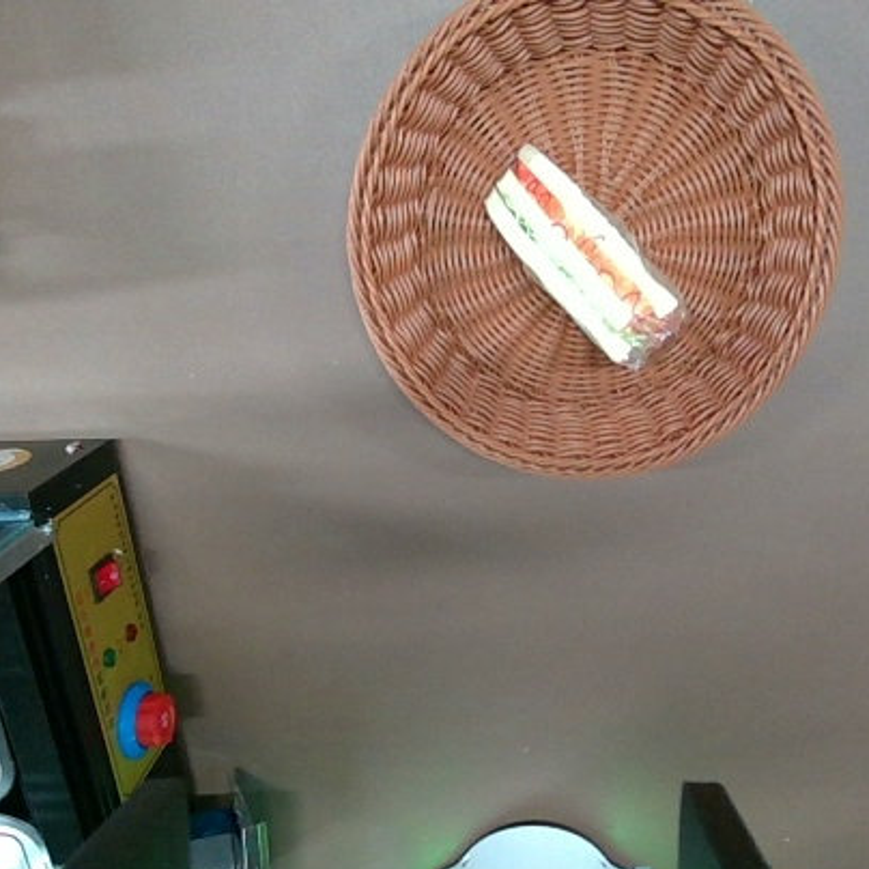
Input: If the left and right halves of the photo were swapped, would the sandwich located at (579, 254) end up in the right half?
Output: no
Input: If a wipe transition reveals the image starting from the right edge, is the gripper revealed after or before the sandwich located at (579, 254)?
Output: after
